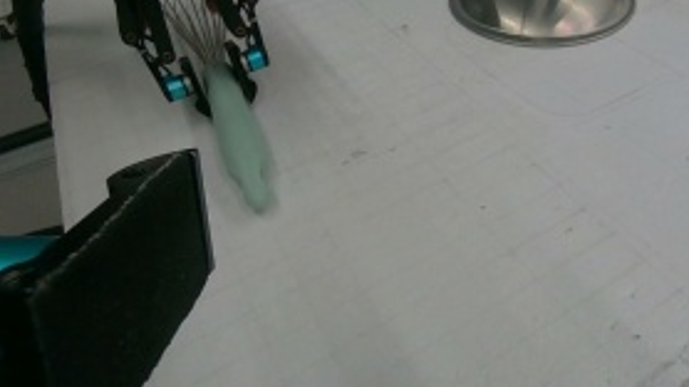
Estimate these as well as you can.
the whisk distance from viewpoint: 17.3 inches
the pale green handle real width: 0.9 inches
real distance the pale green handle at [241, 135] to the whisk at [197, 23]: 6.9 inches
